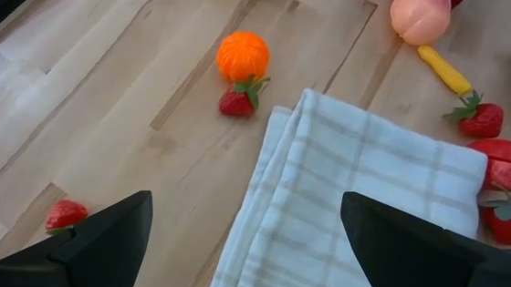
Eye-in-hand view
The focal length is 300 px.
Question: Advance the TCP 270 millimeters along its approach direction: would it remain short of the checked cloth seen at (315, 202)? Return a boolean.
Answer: False

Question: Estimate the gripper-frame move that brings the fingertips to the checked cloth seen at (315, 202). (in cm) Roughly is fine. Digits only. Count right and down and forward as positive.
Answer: 7, 6, 11

